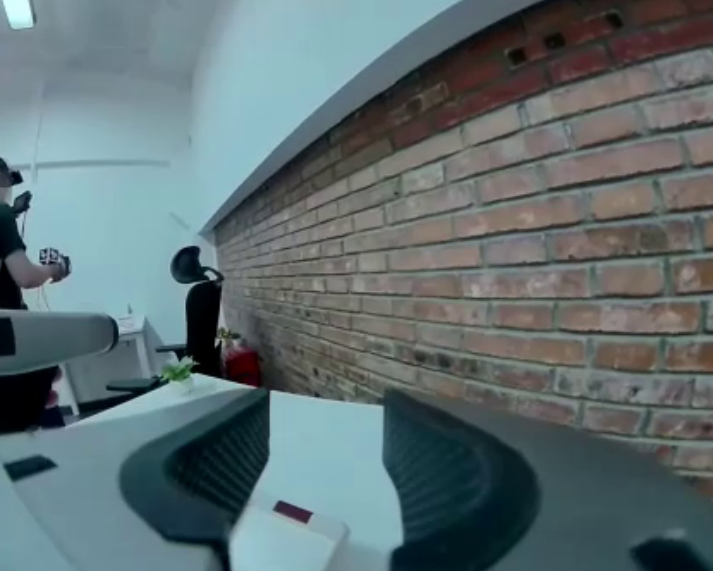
[INFO] camera range to point column 268, row 164: 85 cm
[INFO] camera range to point column 481, row 267: 48 cm
[INFO] camera range to point column 327, row 112: 57 cm
[INFO] camera range to point column 103, row 188: 148 cm
[INFO] camera range to point column 450, row 81: 44 cm
[INFO] camera range to point column 468, row 221: 48 cm
